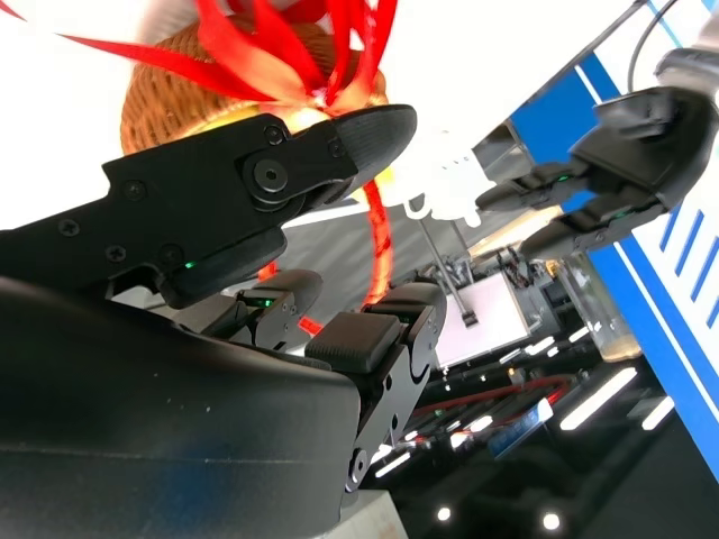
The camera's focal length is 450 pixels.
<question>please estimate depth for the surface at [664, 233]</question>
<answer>94.4 centimeters.</answer>
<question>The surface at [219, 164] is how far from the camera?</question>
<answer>7.9 centimeters.</answer>
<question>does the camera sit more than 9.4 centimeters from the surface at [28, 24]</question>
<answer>Yes.</answer>
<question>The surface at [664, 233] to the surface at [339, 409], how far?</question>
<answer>108.4 centimeters.</answer>
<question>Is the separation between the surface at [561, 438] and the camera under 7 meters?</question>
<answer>Yes.</answer>
